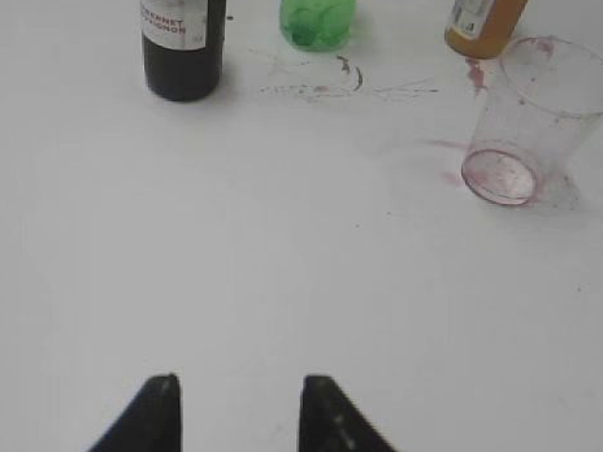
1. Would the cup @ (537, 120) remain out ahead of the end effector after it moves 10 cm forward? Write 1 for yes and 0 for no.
1
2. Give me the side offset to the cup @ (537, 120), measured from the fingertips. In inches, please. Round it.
Right: 7 in.
